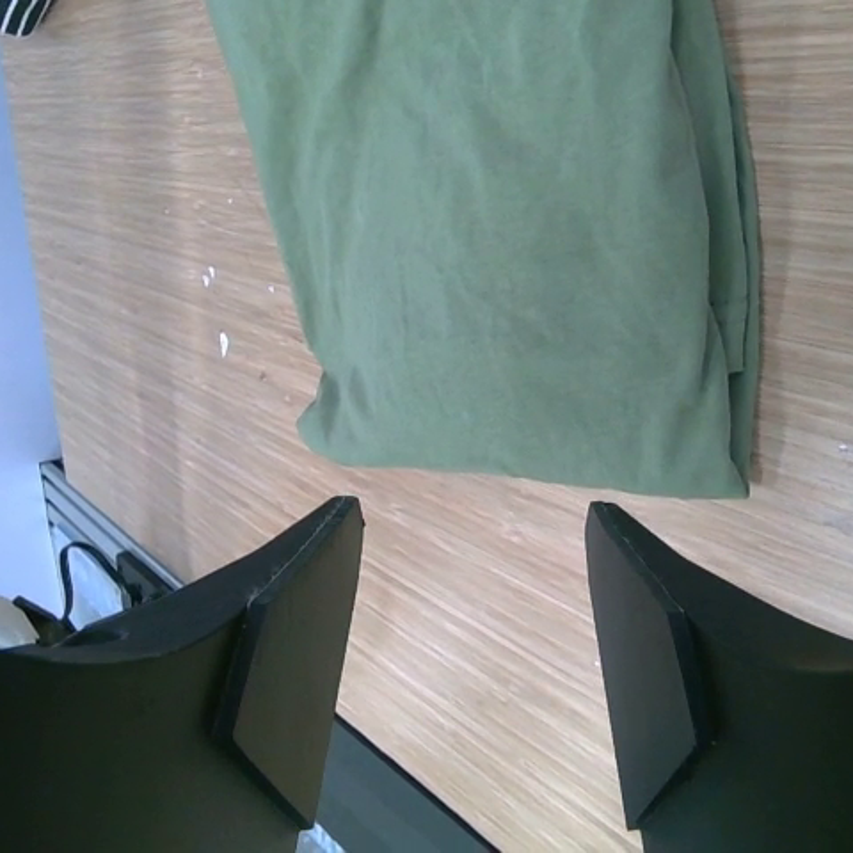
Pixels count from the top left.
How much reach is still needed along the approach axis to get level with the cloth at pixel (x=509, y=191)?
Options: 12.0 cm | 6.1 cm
12.0 cm
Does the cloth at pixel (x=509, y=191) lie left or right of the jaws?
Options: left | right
right
